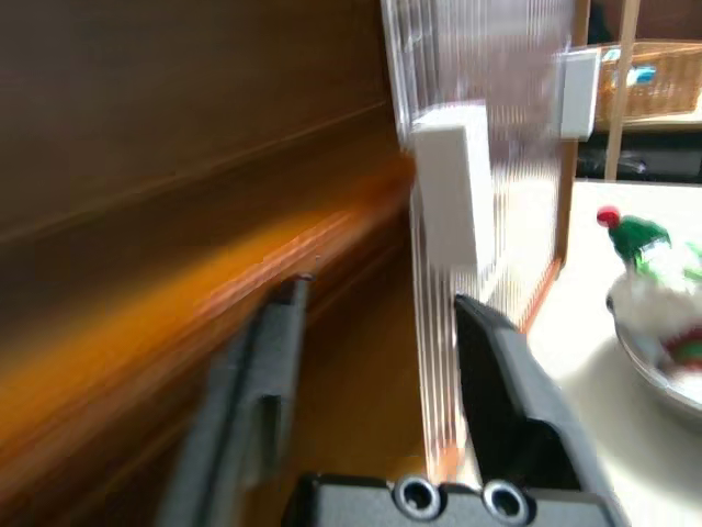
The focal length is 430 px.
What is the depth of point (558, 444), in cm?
7.0
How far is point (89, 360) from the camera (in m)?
0.081
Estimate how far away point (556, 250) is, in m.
0.390
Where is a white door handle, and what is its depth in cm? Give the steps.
Position in the image: (449, 186)
Edge pixels: (420, 192), (491, 187)
Apparent span = sqrt((491 - 420)**2 + (192 - 187)**2) = 71 px
Real span ~ 2.2 cm
Depth = focal length * real span / apparent span = 430 * 2.2 / 71 = 13.3 cm
